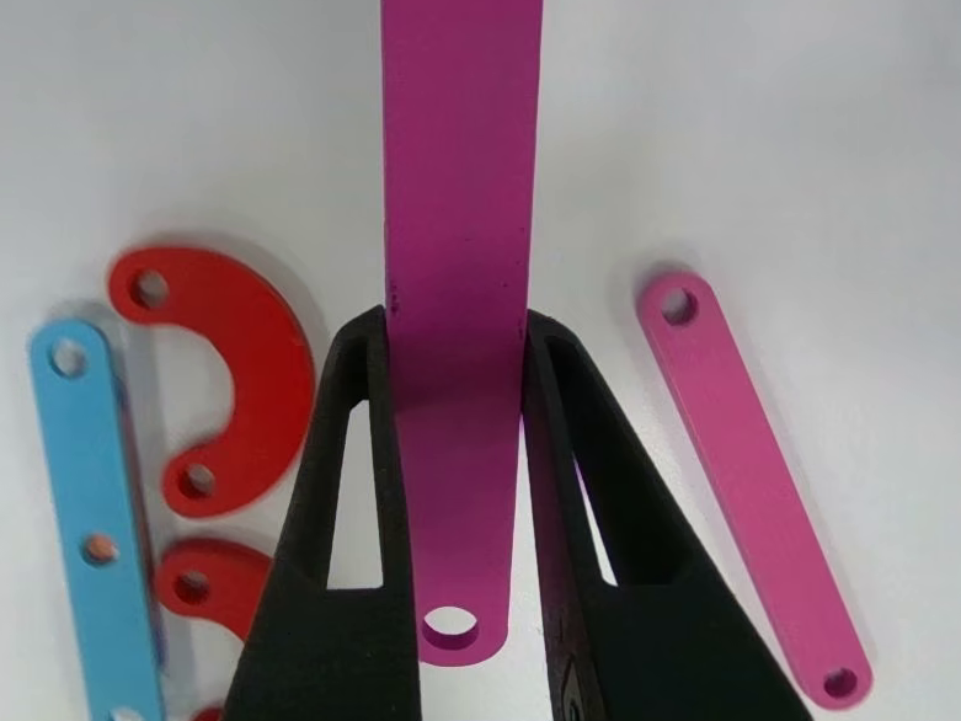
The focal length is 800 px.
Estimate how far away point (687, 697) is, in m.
0.069
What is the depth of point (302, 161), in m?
0.196
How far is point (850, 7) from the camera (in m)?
0.184
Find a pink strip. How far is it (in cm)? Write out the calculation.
Pixel: (677, 309)
Edges: (720, 507), (790, 476)
Size in pixels = √((790 − 720)² + (507 − 476)²) = 77 px
Physical size ≈ 1.9 cm
Depth = focal length × physical size / size in pixels = 800 × 1.9 / 77 = 19.7 cm
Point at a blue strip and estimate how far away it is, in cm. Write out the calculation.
Pixel: (75, 398)
Edges: (61, 542), (136, 530)
Size in pixels = √((136 − 61)² + (542 − 530)²) = 76 px
Physical size ≈ 2.0 cm
Depth = focal length × physical size / size in pixels = 800 × 2.0 / 76 = 21.1 cm
